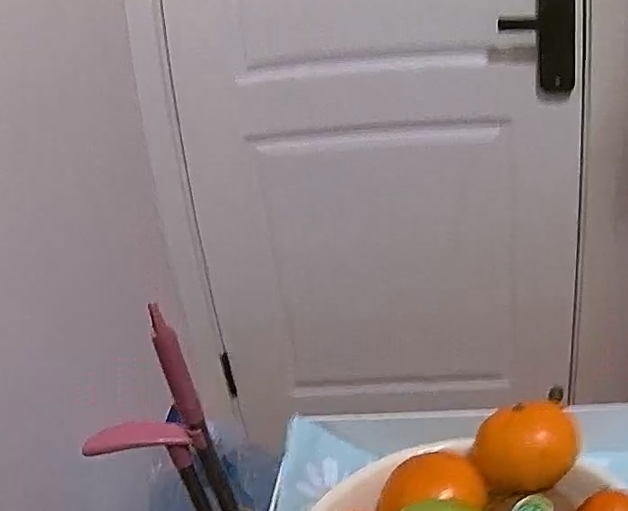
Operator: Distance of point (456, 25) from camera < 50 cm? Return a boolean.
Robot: false
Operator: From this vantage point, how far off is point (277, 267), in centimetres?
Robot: That's 137.4 cm.
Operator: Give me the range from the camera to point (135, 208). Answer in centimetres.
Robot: The depth is 123.7 cm.
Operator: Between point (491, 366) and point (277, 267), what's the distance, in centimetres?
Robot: 50.4 cm
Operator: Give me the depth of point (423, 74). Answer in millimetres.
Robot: It's roughly 1176 mm from the lens.
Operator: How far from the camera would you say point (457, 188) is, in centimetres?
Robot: The depth is 124.6 cm.
